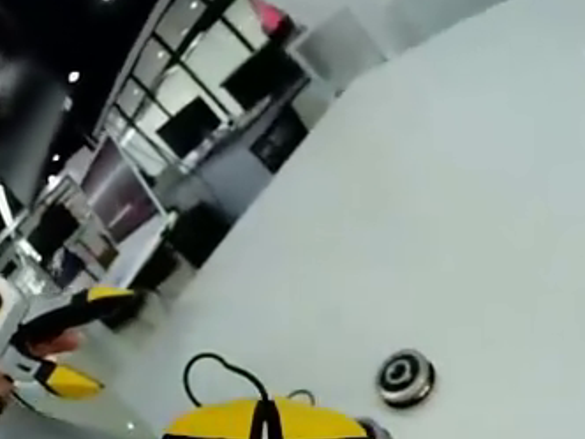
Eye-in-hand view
camera proximity the surface at (399, 416) vs the surface at (178, 157): the surface at (399, 416)
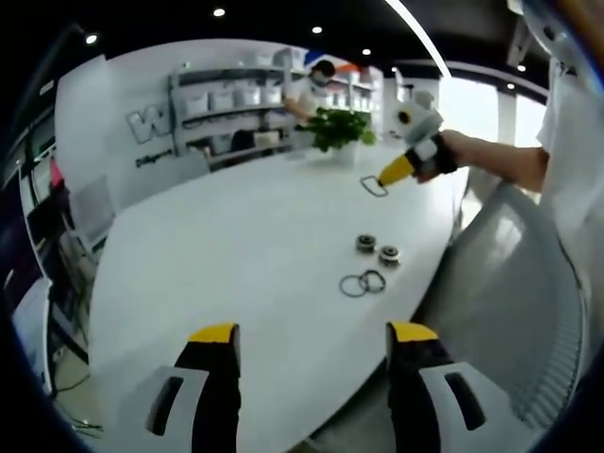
camera proximity the surface at (380, 302) vs the surface at (411, 197): the surface at (380, 302)
